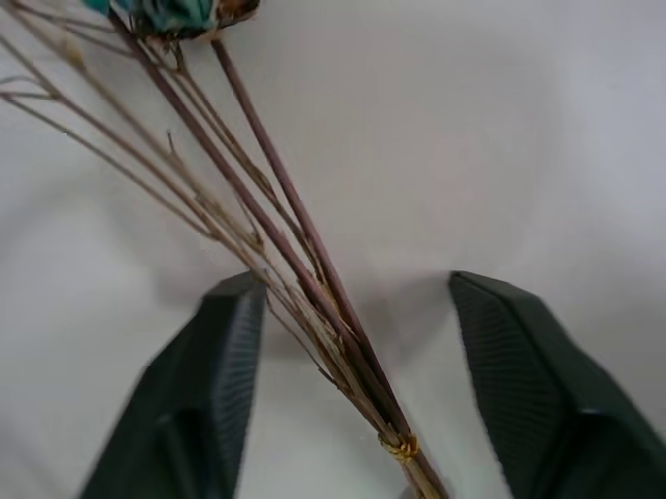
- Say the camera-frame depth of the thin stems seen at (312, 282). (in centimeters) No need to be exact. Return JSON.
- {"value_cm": 10}
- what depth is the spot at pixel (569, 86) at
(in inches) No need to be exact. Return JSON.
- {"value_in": 4}
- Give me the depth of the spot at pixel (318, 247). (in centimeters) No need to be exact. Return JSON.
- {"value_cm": 10}
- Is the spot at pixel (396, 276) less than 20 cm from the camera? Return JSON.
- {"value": true}
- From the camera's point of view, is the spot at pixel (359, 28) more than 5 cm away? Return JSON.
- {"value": true}
